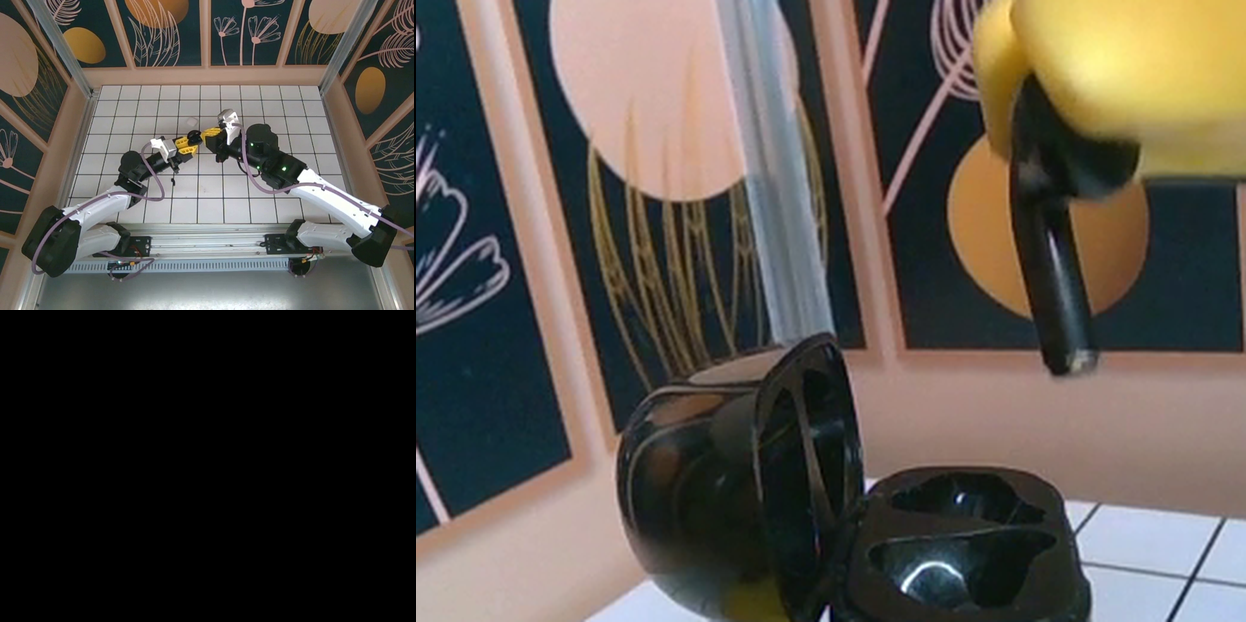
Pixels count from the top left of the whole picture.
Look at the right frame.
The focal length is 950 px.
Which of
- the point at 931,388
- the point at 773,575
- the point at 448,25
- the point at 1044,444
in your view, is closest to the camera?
the point at 773,575

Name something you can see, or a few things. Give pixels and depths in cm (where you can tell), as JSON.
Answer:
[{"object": "open charging case", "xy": [957, 620], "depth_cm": 6.4}, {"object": "earbud", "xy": [1056, 274]}]

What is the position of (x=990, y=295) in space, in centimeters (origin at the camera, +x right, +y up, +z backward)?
(14.1, 1.3, -82.1)

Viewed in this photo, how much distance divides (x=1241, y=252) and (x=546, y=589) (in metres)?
0.573

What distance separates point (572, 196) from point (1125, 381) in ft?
1.507

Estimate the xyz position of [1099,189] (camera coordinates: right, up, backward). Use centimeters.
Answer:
(2.7, 1.2, -9.3)

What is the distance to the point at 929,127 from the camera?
2.671 ft

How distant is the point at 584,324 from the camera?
738 millimetres

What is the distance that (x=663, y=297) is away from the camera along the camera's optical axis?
2.633ft

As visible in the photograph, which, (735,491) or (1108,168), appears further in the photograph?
(1108,168)

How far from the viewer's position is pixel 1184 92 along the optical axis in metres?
0.084

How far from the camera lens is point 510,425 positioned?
26.89 inches

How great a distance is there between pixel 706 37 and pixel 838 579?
82.8cm

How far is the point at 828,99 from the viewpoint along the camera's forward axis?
863 mm

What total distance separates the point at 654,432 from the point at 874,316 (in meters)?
0.824

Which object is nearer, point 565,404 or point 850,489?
point 850,489

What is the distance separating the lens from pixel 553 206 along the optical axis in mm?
717

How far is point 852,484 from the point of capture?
9.3 cm
